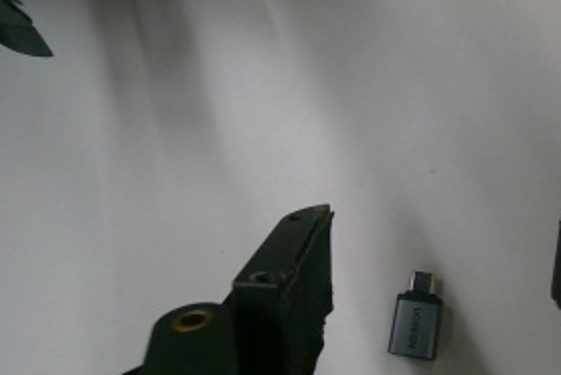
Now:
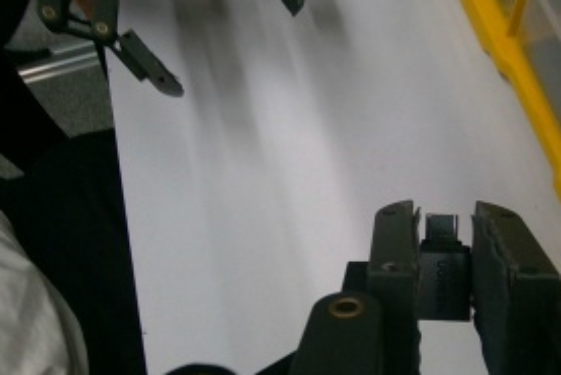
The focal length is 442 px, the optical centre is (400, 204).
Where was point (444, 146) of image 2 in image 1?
[540, 123]
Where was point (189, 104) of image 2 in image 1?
[102, 92]
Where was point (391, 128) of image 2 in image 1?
[442, 101]
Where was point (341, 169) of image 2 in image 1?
[358, 176]
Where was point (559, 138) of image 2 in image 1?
out of view
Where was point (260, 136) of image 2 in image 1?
[215, 133]
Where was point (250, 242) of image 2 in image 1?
hidden
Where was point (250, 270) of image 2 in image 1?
out of view
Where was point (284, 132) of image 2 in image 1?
[257, 123]
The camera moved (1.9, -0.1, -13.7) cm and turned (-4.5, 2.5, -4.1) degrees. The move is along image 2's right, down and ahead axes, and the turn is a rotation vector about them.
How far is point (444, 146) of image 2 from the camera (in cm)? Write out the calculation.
In image 1: (540, 123)
Lens distortion: small
Without the rotation = (540, 123) rotated by (4.5, -2.5, 4.1) degrees = (528, 98)
Disparity in x = 528 - 444 = 84 px
Pixels from centre = 528 - 400 = 128 px
Depth = (focal length · move right - pixels from centre · move ahead) / disparity = (442 · 1.9 - 128 · (-13.7)) / 84 = (839.8 - (-1753.6)) / 84 = 2593.4 / 84 = 30.9 cm
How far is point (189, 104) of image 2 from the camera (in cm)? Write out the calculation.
In image 1: (102, 92)
Lens distortion: small
Without the rotation = (102, 92) rotated by (4.5, -2.5, 4.1) degrees = (75, 27)
Disparity in x = 75 - 189 = -114 px
Pixels from centre = 75 - 400 = -325 px
Depth = (focal length · move right - pixels from centre · move ahead) / disparity = (442 · 1.9 - (-325) · (-13.7)) / (-114) = (839.8 - 4452.5) / (-114) = -3612.7 / (-114) = 31.7 cm
